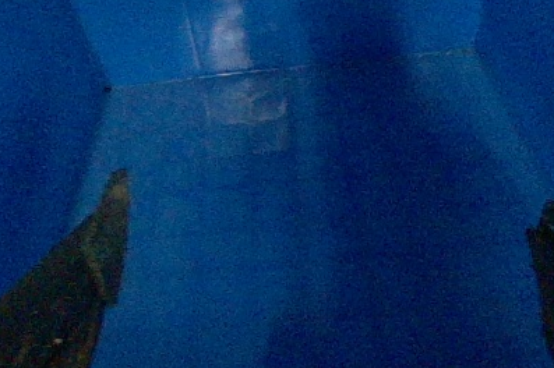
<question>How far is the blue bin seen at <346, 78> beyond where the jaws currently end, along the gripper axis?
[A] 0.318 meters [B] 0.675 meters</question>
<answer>[A] 0.318 meters</answer>
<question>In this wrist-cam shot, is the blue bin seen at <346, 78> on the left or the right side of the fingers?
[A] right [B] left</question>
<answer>[A] right</answer>
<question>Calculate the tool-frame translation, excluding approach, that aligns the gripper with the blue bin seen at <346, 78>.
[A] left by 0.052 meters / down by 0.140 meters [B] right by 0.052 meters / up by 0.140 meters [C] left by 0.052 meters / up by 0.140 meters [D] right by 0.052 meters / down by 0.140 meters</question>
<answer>[D] right by 0.052 meters / down by 0.140 meters</answer>
